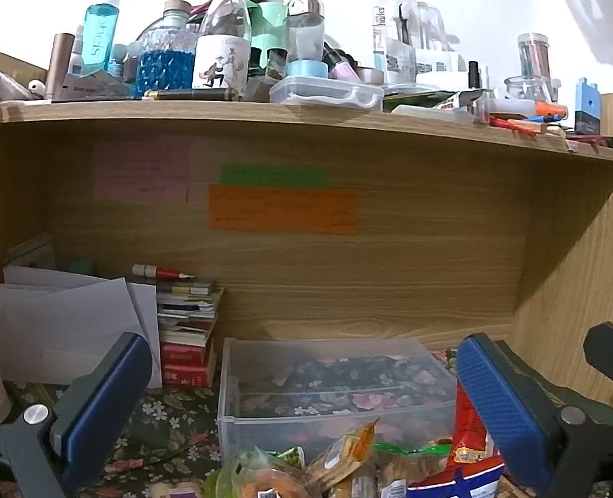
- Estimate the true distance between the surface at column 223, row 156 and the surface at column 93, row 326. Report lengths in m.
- ~0.277 meters
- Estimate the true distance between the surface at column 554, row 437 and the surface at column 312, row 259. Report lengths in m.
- ~0.474 meters
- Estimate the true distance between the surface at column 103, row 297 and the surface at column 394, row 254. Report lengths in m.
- ~0.400 meters
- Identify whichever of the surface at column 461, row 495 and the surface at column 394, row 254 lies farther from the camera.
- The surface at column 394, row 254
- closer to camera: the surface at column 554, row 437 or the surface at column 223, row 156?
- The surface at column 554, row 437
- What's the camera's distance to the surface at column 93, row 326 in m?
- ~0.364 meters
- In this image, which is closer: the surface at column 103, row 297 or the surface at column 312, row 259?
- The surface at column 103, row 297
